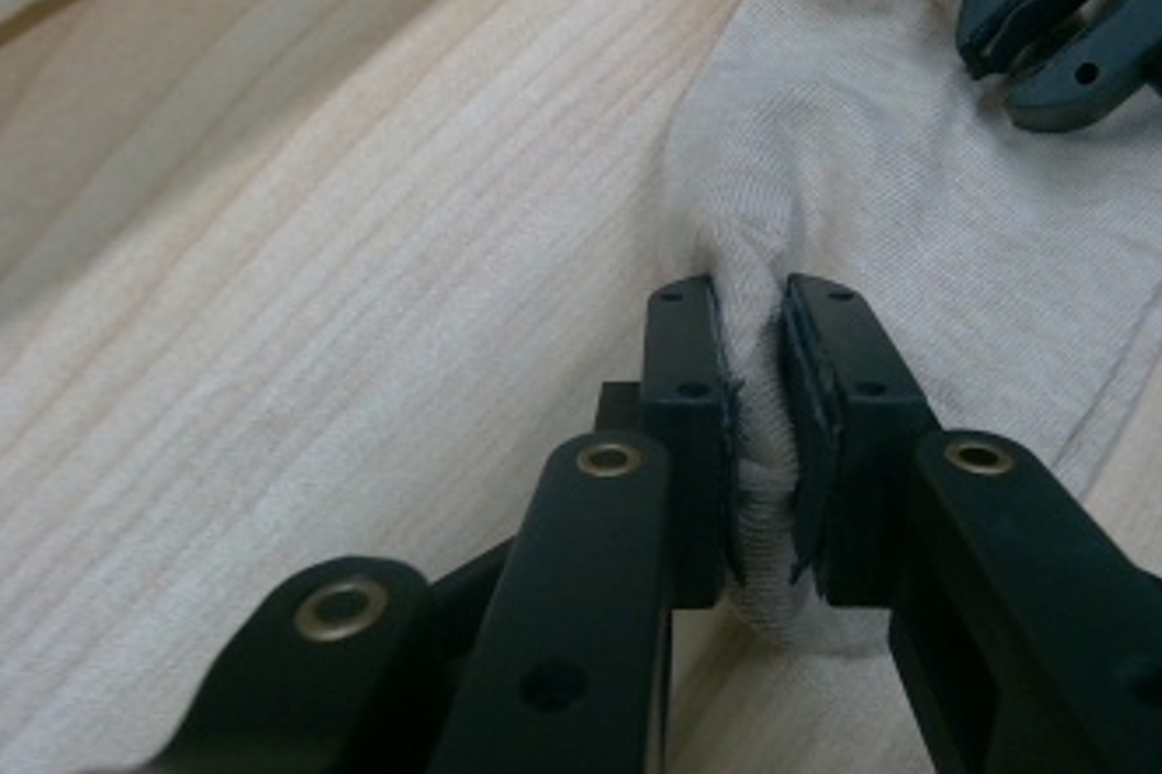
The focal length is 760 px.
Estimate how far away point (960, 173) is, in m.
0.124
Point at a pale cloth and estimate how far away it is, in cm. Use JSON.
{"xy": [1020, 239], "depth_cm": 12.1}
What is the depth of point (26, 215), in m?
0.112
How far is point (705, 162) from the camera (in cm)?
11.3
